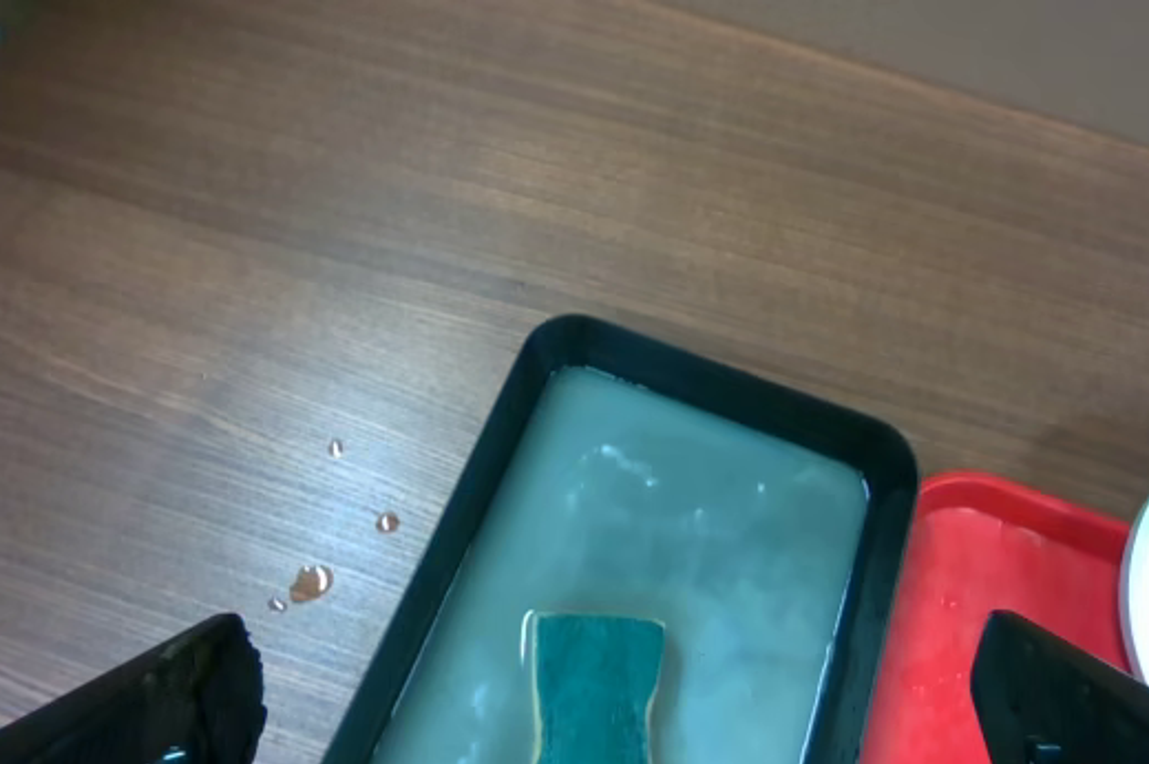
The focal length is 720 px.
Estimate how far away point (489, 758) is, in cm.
29.8
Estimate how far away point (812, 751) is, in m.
0.30
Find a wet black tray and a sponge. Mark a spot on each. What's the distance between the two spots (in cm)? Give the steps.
Wet black tray: at (575, 341), depth ~ 35.4 cm
Sponge: at (599, 652), depth ~ 29.0 cm
Offset across the image ~ 13.2 cm
Depth offset = 35.4 - 29.0 = 6.4 cm
Distance = sqrt(offset across the image**2 + depth offset**2) = sqrt(13.2**2 + 6.4**2) = 14.7 cm
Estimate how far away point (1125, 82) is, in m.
0.44
